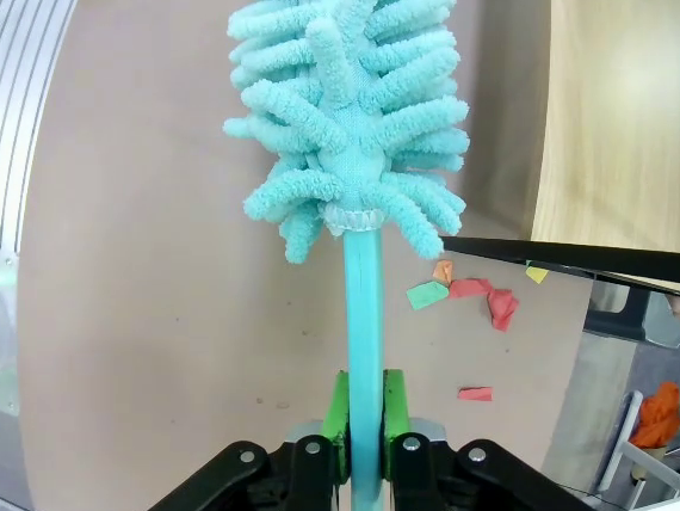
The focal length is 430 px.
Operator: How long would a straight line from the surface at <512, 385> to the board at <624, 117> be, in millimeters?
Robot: 292
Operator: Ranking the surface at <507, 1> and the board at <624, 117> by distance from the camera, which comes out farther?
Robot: surface at <507, 1>
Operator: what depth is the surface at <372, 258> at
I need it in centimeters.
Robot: 11.1
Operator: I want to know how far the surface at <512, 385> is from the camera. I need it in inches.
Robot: 16.4
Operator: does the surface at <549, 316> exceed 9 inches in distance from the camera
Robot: yes
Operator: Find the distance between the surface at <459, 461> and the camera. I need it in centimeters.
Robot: 9.5
